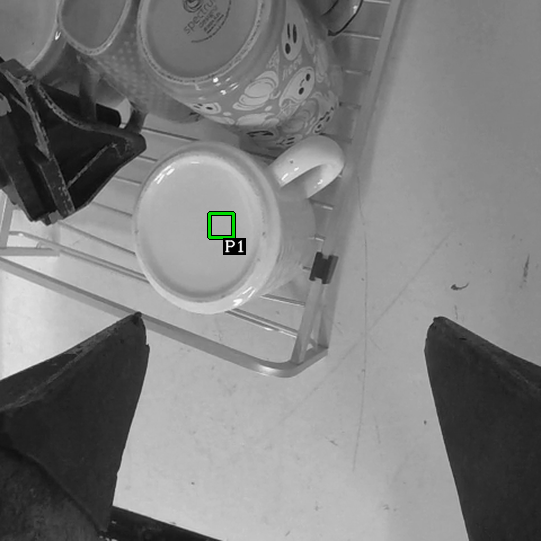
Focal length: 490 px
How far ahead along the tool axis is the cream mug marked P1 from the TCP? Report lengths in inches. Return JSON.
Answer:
{"estimate_in": 4.6}
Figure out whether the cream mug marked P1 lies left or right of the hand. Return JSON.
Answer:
{"estimate": "left"}
